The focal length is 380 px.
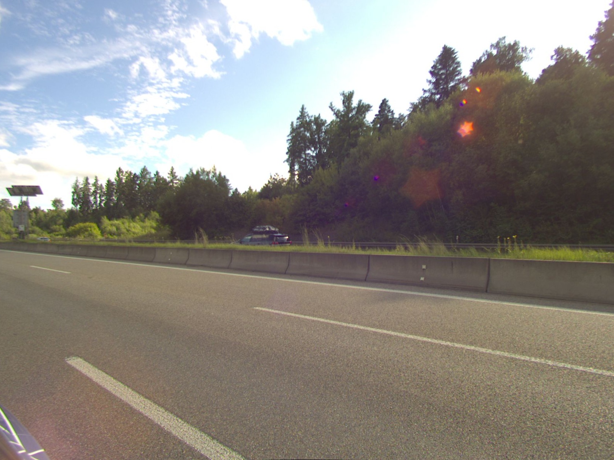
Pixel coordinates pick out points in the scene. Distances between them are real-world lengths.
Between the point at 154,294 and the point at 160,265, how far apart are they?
10.8 meters

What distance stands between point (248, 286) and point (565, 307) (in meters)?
7.48

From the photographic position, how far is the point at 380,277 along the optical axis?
1129 centimetres

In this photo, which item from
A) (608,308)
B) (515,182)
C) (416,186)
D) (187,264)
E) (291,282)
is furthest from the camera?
(416,186)

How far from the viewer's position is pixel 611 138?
2413 centimetres

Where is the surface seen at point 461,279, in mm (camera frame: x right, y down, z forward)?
(3916, 1213, 9707)

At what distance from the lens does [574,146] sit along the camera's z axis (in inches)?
1007

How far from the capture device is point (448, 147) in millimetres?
31956

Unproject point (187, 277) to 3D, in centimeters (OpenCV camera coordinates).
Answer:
(-426, 165, 1362)

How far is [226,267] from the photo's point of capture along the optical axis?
648 inches

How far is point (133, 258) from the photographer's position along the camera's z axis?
2279 cm

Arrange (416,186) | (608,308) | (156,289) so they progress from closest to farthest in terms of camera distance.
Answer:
(608,308), (156,289), (416,186)

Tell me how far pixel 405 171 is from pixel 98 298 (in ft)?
94.5

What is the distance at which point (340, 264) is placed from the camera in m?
12.4

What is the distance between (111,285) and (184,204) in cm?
4839

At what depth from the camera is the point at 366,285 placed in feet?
35.1

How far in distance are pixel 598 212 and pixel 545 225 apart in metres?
3.28

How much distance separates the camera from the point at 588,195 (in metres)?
30.2

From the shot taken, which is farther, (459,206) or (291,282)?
(459,206)

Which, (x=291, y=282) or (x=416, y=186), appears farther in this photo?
(x=416, y=186)

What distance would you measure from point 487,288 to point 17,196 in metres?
52.4

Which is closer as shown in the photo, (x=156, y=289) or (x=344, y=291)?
(x=344, y=291)

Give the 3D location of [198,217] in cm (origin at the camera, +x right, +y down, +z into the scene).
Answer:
(-1688, -181, 5961)
